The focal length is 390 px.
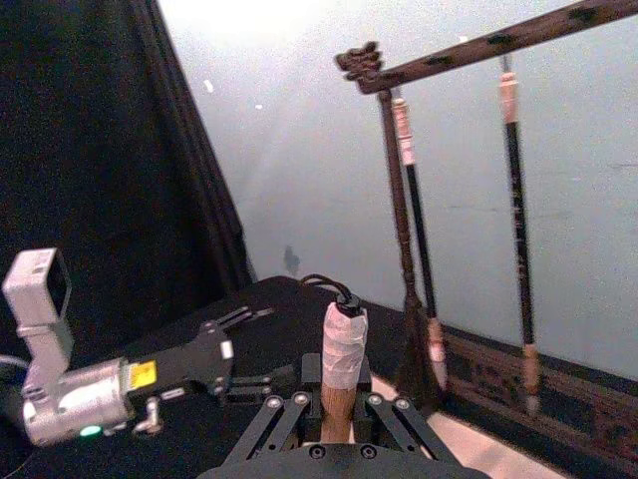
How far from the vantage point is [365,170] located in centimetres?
59.1

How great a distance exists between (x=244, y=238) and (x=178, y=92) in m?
0.39

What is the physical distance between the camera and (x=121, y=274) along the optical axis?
0.88 meters

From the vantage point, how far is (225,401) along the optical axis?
0.35m

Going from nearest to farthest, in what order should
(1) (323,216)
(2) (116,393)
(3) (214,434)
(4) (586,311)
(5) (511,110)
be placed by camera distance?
1. (5) (511,110)
2. (2) (116,393)
3. (4) (586,311)
4. (3) (214,434)
5. (1) (323,216)

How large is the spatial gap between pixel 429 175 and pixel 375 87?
215 mm

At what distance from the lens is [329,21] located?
1.752 feet

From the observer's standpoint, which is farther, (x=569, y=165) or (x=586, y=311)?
(x=586, y=311)

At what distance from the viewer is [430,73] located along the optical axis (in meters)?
0.27

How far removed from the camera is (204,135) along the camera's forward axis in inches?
37.56

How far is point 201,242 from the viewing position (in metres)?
0.99

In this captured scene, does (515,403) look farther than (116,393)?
No

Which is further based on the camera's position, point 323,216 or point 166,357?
point 323,216

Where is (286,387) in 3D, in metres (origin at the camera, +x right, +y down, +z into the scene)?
(-0.027, 0.134, 0.354)

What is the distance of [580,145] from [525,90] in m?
0.07

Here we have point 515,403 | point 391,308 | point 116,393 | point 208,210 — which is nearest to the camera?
point 515,403

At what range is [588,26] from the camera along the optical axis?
0.20 meters

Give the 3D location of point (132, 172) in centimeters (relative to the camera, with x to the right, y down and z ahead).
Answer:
(-42.1, -15.4, 89.1)

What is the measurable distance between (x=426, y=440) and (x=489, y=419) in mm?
328

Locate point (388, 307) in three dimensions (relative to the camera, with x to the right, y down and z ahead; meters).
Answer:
(0.121, 0.115, 0.664)

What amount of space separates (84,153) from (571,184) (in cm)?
87.9

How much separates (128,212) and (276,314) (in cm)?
43.4

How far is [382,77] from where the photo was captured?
0.992 feet
